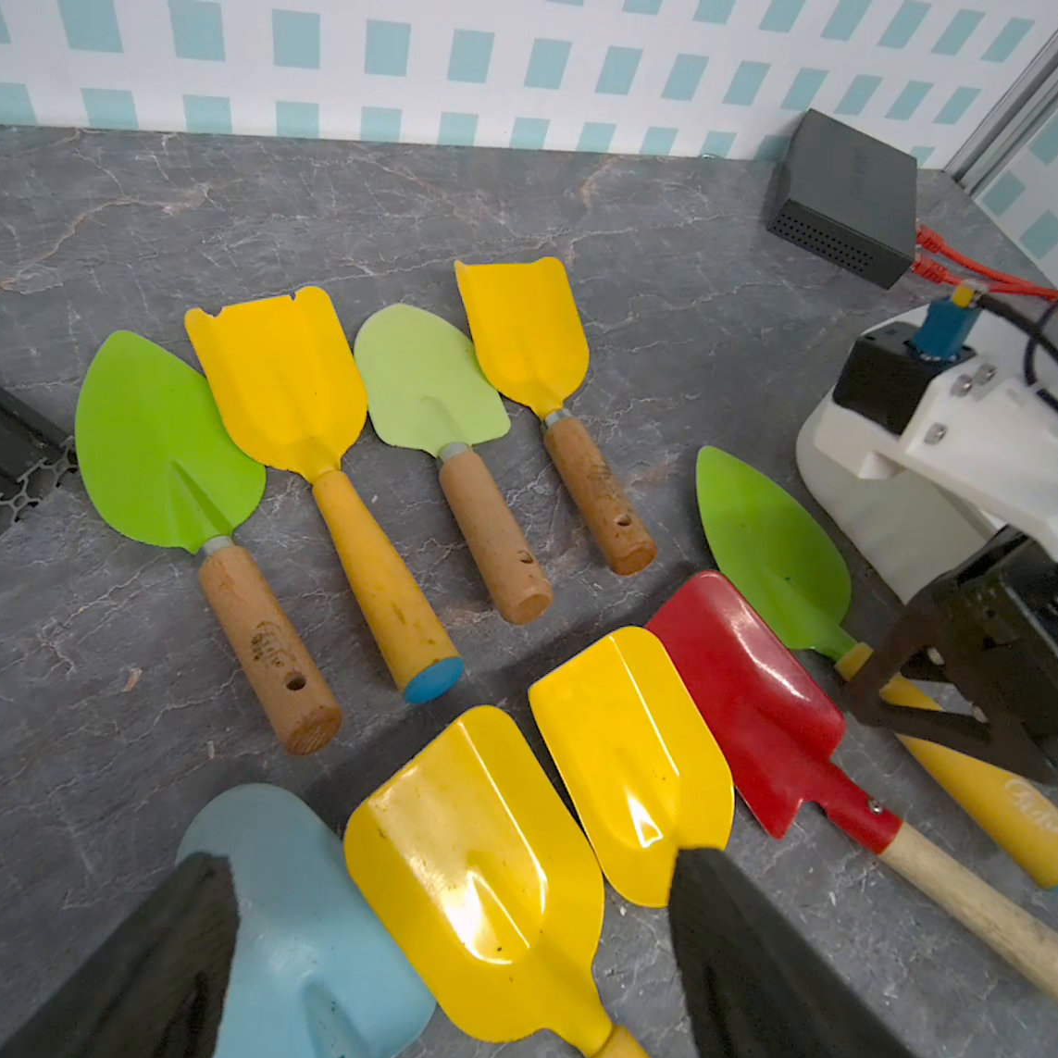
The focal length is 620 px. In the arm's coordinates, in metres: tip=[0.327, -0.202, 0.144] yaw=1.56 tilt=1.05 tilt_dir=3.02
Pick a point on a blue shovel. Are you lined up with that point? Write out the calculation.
Blue shovel: pixel (297, 942)
Spot straight below the gripper: (371, 929)
Gap right in the image ≈ -0.023 m
Gap up in the image ≈ -0.003 m
Image right, in the arm's axes = (cos(yaw), sin(yaw)) = (cos(1.56), sin(1.56)) = (0.011, 1.000)
Image up, in the arm's axes = (-sin(yaw), cos(yaw)) = (-1.000, 0.011)
Move = gap right · image right + gap up · image up = -0.023 · (0.011, 1.000) + (-0.003) · (-1.000, 0.011) = (0.003, -0.023) m
Target = tip + move = (0.327, -0.202) + (0.003, -0.023) = (0.330, -0.225) m
Distance to move = √(0.003² + (-0.023)²) = 0.023 m
Lined up (within 0.02 m)? 0.023 ≥ 0.02, so no
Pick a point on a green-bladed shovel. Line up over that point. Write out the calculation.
Green-bladed shovel: pixel (774, 549)
Spot straight below the gripper: (371, 929)
Gap right in the image ≈ 0.196 m
Gap up in the image ≈ 0.158 m
Image right, in the arm's axes = (cos(yaw), sin(yaw)) = (cos(1.56), sin(1.56)) = (0.011, 1.000)
Image up, in the arm's axes = (-sin(yaw), cos(yaw)) = (-1.000, 0.011)
Move = gap right · image right + gap up · image up = 0.196 · (0.011, 1.000) + 0.158 · (-1.000, 0.011) = (-0.156, 0.198) m
Target = tip + move = (0.327, -0.202) + (-0.156, 0.198) = (0.171, -0.004) m
Distance to move = √((-0.156)² + 0.198²) = 0.252 m
Lined up before the move (within 0.02 m)? 0.252 ≥ 0.02, so no
